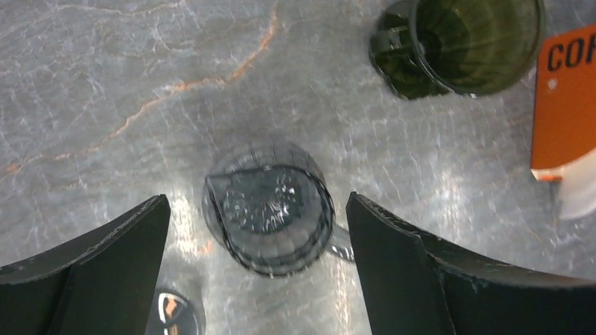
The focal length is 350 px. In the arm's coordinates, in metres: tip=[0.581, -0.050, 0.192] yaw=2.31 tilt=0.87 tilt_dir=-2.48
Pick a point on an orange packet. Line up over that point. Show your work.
Orange packet: pixel (564, 103)
Where the gripper would land: (241, 179)
Error right in the picture ≈ 0.289 m
Error up in the picture ≈ 0.068 m
Picture right, in the arm's axes = (cos(yaw), sin(yaw)) = (cos(2.31), sin(2.31)) = (-0.674, 0.739)
Picture up, in the arm's axes = (-sin(yaw), cos(yaw)) = (-0.739, -0.674)
Move = error right × picture right + error up × picture up = 0.289 × (-0.674, 0.739) + 0.068 × (-0.739, -0.674) = (-0.245, 0.168) m
Goal = tip + move = (0.581, -0.050) + (-0.245, 0.168) = (0.336, 0.118) m
Length of the move = √((-0.245)² + 0.168²) = 0.297 m
Lined up before moving (within 0.02 m)? 0.297 ≥ 0.02, so no
